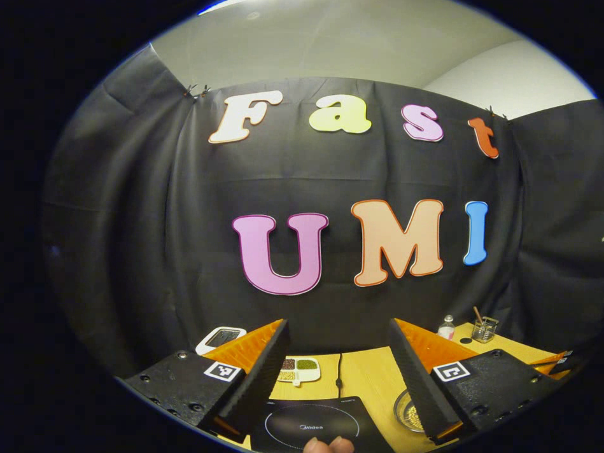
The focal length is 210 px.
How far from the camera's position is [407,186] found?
0.590 m

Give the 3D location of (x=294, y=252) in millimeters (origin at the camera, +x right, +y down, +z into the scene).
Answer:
(-26, 95, 641)

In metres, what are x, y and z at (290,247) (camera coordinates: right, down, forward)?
(-0.037, 0.074, 0.642)

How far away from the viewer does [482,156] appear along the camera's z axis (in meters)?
0.551

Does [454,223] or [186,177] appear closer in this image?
[454,223]

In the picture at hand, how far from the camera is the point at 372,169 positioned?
1.971 feet

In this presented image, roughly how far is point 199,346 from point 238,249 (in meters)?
0.398

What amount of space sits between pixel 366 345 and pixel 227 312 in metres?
0.540

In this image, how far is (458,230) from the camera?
0.568m

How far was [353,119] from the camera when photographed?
2.030 feet

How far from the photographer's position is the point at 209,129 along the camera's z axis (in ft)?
2.325

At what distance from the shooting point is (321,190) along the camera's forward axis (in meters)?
0.625

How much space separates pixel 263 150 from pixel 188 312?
76.0 cm

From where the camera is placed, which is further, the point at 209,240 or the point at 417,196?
the point at 209,240

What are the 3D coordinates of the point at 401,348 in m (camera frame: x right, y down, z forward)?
(0.057, 0.087, 0.094)

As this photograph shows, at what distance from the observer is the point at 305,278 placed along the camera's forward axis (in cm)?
63.3

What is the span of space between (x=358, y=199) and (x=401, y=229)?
0.179 m

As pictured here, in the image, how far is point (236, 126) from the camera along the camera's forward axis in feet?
2.258

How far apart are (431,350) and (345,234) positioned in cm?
54.3

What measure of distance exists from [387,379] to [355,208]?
2.066 ft
